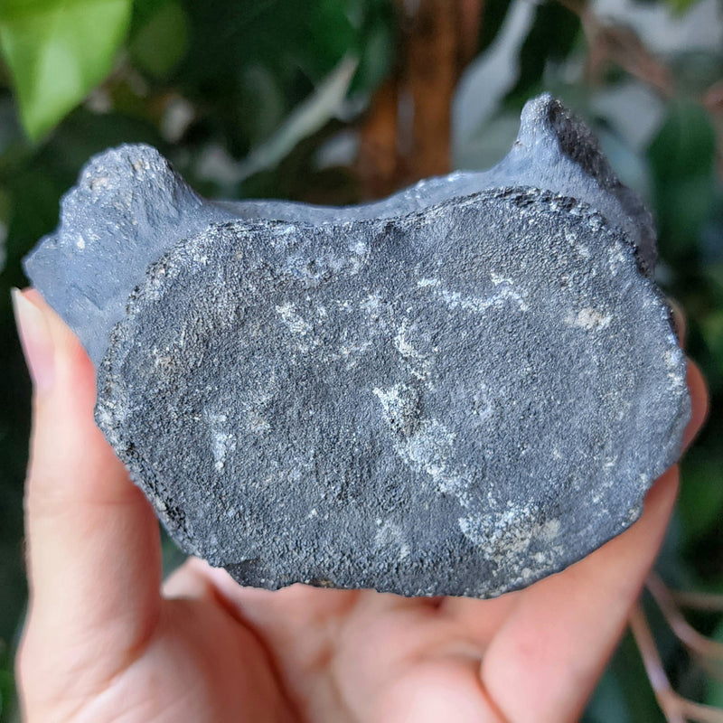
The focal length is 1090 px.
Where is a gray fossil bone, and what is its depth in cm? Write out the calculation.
Location: (379, 367)
Opposite edges: (44, 295), (686, 389)
Span in pixels = √((686 − 44)² + (389 − 295)²) = 649 px
Real span ≈ 9.7 cm
Depth = focal length × real span / span in pixels = 1090 × 9.7 / 649 = 16.3 cm
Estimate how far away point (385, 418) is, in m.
0.163
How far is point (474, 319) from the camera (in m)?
0.161
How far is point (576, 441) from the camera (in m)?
0.163
